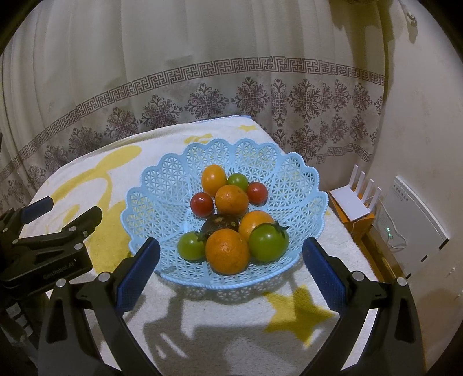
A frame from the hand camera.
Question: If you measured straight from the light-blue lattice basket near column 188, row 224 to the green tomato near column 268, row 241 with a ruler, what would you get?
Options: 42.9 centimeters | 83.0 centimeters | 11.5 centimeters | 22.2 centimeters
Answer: 11.5 centimeters

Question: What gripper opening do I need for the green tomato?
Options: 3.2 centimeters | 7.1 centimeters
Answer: 3.2 centimeters

